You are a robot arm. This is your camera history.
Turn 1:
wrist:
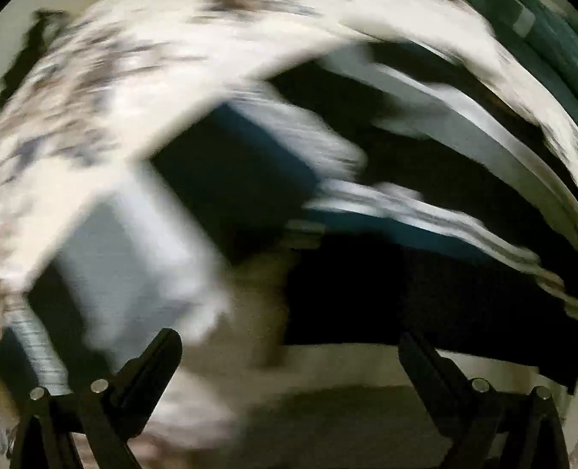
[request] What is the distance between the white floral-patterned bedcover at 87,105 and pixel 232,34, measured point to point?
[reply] Looks like 18.3 centimeters.
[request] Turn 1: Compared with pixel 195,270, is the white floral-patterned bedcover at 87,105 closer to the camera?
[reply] No.
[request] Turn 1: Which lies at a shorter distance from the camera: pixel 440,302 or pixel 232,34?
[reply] That would be pixel 440,302.
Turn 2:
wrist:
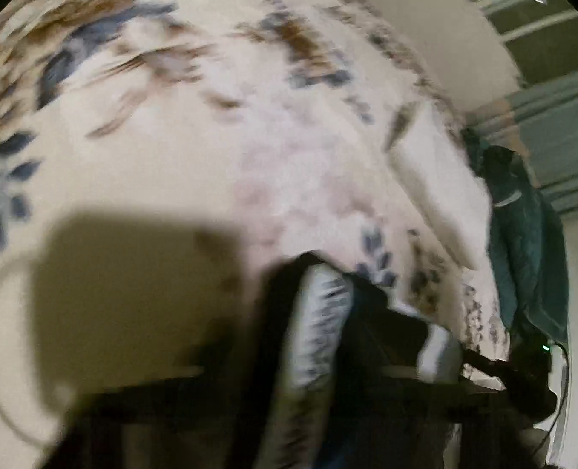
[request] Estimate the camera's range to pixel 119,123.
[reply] Pixel 119,123 sits about 10.9 centimeters away.
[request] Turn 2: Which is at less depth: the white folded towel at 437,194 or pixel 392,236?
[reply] Pixel 392,236 is the nearer one.
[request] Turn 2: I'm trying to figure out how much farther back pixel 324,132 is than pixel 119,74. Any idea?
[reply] 10.5 centimeters more distance.
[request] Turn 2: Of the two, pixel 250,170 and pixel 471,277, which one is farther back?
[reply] Pixel 471,277 is deeper.
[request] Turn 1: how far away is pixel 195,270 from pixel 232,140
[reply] About 9.8 centimeters, straight-line.
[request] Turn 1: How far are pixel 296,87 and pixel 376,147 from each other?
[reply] Roughly 8.9 centimeters in a straight line.
